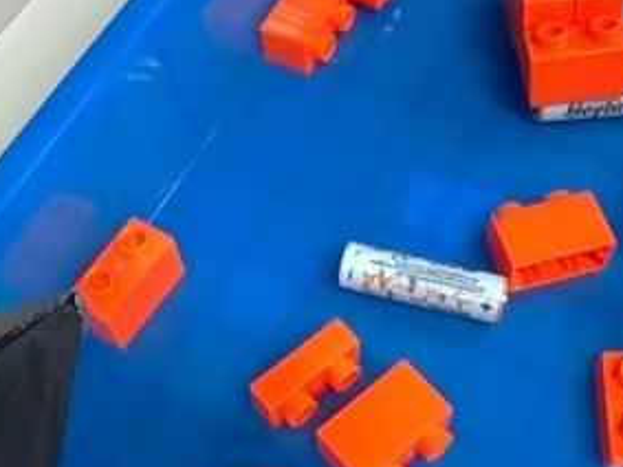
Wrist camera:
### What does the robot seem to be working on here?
It seems to be picking up or sorting toy bricks and batteries from a blue surface.

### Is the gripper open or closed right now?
Can't tell, only one finger shows

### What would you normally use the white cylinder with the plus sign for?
It looks like a battery, which is used to power small electronic devices.

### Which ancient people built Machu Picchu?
The Inca built Machu Picchu in the 15th century.

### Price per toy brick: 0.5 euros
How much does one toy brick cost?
0.5 euros

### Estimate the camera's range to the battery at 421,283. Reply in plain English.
Its depth is about 9.2 in.

